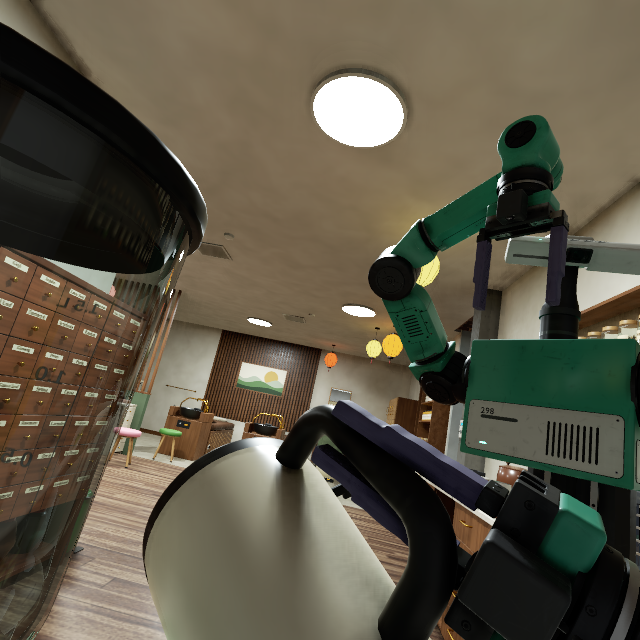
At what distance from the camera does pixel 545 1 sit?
142.2cm

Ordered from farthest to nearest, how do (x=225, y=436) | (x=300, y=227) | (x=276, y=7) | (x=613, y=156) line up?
(x=225, y=436) → (x=300, y=227) → (x=613, y=156) → (x=276, y=7)

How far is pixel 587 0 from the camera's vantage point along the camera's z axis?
4.568ft

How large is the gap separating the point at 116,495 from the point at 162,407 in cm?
562.4

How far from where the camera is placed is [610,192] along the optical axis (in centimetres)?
229.6

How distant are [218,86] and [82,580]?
112.81 inches

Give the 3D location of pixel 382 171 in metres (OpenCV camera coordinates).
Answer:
(0.404, -0.960, 2.543)

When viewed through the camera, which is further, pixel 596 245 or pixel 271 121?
pixel 271 121

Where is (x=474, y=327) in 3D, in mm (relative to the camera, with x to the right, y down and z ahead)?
(1597, 78, 4066)

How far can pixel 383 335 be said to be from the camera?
686.8 cm

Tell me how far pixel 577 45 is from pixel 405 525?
2.034m

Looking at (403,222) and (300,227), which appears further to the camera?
(300,227)

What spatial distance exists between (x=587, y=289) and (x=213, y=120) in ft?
8.369

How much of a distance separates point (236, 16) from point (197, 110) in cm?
73.1

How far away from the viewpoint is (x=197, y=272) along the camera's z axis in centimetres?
554.3

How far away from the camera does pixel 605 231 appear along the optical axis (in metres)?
2.400

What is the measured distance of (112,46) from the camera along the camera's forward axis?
2.023 meters

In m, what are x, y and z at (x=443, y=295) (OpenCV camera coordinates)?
(1.391, -0.276, 4.433)

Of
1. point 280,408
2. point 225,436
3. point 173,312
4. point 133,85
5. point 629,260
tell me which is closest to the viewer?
point 629,260

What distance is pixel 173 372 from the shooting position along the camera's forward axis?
9503 mm

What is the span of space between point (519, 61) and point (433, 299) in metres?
3.126

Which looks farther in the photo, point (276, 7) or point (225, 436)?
point (225, 436)

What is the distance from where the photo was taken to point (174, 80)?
7.083ft
